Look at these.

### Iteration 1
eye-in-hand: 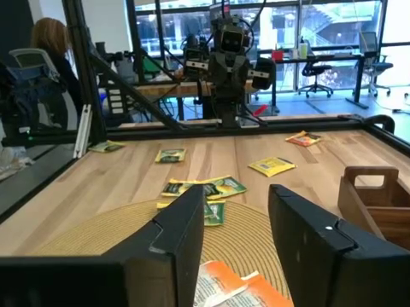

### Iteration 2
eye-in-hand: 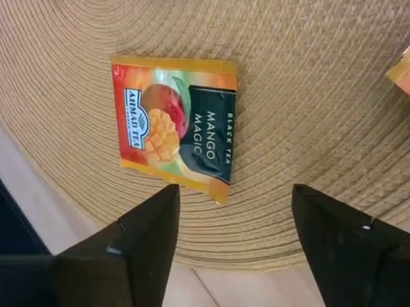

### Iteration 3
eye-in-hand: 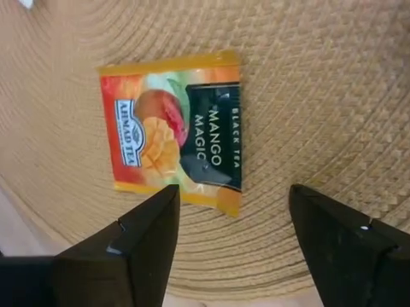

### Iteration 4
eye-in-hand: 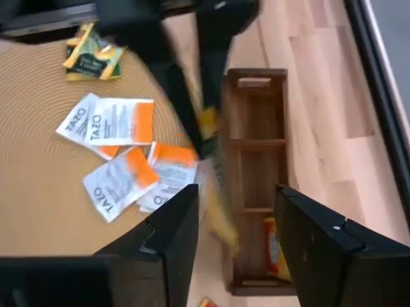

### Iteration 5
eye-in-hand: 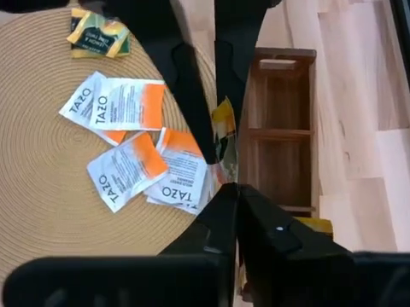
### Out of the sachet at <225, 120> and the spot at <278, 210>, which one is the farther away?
The sachet at <225, 120> is further away.

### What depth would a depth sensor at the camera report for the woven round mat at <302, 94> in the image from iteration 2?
Somewhere near 107mm.

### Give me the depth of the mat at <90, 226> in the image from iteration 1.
About 409mm.

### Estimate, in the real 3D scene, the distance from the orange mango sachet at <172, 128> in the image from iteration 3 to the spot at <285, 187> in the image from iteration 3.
56mm or so.

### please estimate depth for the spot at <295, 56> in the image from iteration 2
I'd say 104mm.

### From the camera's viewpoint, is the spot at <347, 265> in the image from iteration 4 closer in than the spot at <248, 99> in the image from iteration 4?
Yes.

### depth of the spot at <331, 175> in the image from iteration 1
The camera is 504mm from the spot at <331, 175> in the image from iteration 1.

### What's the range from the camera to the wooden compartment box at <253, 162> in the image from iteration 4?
Depth: 352mm.

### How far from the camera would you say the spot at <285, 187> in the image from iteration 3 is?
I'd estimate 112mm.

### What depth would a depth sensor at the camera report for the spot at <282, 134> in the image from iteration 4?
Looks like 332mm.

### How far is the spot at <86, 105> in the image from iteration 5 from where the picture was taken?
Its depth is about 334mm.

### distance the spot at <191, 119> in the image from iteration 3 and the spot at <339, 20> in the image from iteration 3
Best guess: 66mm.

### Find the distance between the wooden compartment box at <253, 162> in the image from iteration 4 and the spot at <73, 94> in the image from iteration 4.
About 255mm apart.

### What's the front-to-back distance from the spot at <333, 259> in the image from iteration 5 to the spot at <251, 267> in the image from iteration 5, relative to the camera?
Looks like 46mm.

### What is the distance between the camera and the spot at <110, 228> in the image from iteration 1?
It's 403mm away.

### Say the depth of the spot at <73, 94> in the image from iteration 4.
378mm.

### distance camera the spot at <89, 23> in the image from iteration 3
140mm from the camera.

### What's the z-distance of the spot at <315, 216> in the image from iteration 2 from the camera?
Its depth is about 87mm.

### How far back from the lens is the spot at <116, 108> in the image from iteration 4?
Somewhere near 364mm.

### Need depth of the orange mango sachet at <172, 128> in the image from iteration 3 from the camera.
It's 127mm away.

